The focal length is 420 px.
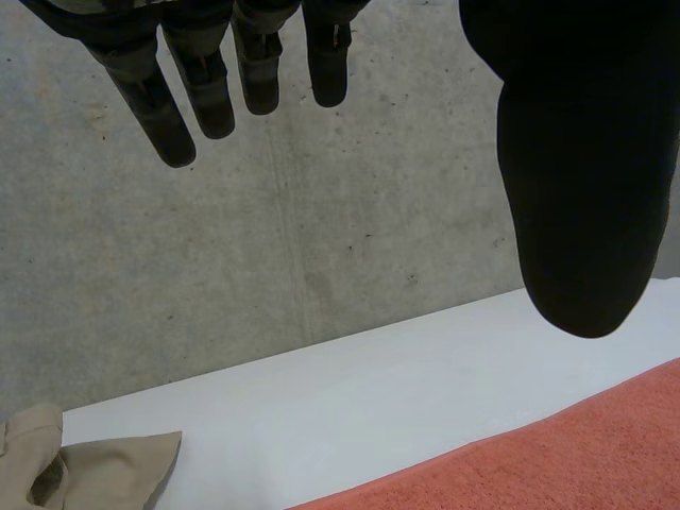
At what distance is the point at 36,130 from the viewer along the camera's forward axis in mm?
560

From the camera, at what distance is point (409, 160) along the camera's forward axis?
2.487ft

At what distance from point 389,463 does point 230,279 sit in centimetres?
40.2

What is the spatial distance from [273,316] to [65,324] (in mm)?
300

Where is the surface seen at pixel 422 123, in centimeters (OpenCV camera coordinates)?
(14.9, -24.7, 76.2)

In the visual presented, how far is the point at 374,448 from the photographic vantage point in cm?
38.5

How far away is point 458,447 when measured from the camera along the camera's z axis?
363 mm

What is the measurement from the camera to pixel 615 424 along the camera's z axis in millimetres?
360

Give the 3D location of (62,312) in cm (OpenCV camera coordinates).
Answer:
(-39.6, 7.7, 58.7)

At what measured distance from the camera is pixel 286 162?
681mm

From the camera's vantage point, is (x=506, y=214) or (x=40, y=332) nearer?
(x=40, y=332)

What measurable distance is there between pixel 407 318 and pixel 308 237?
0.244 metres

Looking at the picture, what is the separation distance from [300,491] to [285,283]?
0.390 metres

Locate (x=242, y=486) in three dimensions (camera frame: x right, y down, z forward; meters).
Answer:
(-0.086, 0.199, 0.362)

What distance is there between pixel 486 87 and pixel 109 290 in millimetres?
751

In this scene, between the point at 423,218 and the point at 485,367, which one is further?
the point at 423,218

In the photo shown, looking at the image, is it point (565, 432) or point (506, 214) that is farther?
point (506, 214)

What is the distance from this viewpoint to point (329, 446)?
399 mm

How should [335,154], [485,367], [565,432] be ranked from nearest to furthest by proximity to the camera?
[565,432] < [485,367] < [335,154]

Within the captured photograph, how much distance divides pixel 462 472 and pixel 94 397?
0.540m

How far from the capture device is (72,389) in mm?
599

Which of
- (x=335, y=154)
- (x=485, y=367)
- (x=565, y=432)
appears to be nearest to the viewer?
(x=565, y=432)

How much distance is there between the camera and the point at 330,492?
336mm
